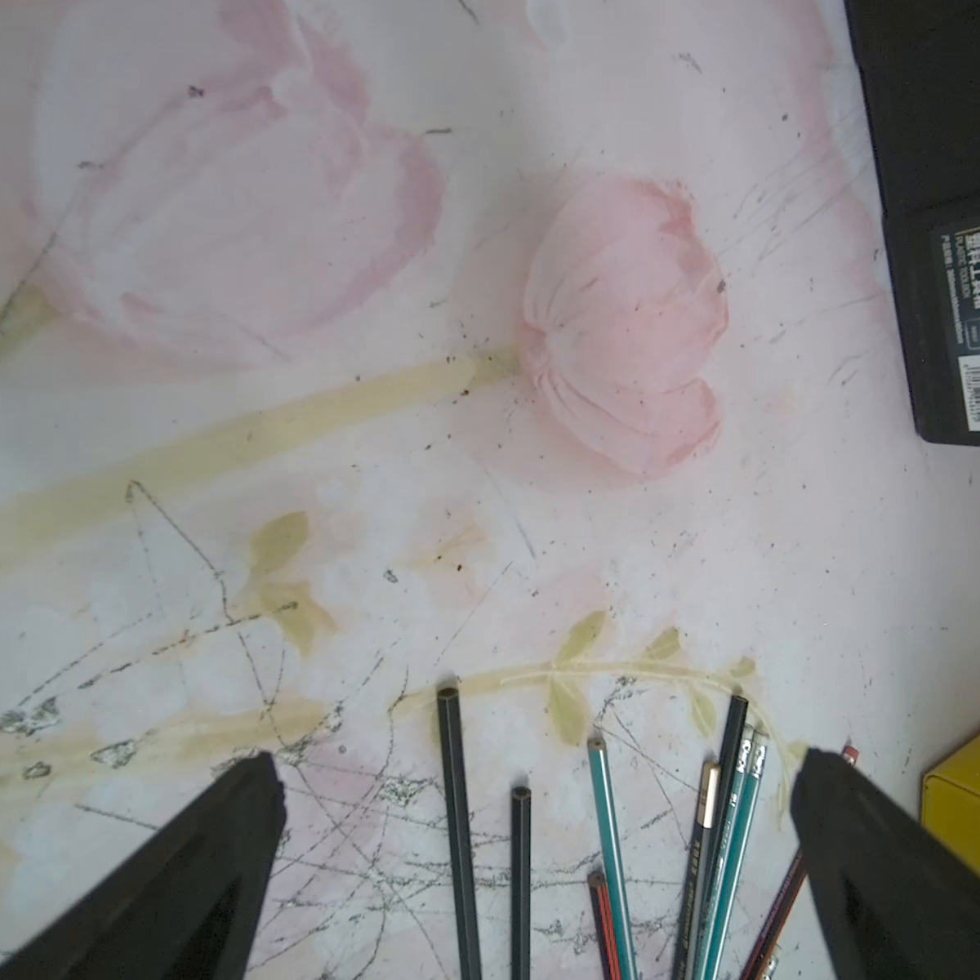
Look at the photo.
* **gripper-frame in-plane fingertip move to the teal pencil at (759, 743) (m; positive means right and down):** [0.108, 0.143]
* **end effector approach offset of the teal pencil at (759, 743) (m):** 0.123
